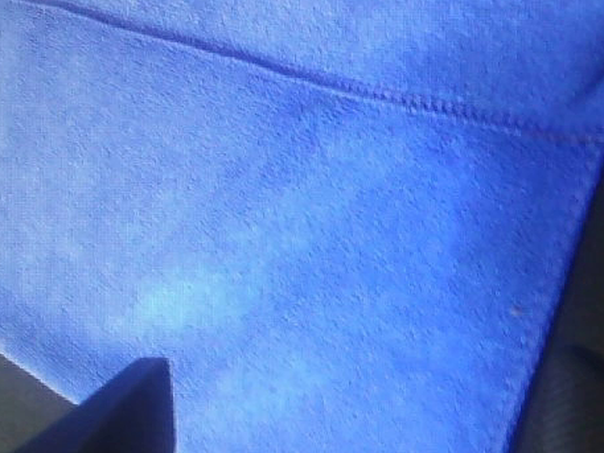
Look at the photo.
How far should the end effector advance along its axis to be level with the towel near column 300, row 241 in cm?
About 9.7 cm, forward only.
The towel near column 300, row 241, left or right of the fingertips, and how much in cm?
1.5 cm to the left, approximately.
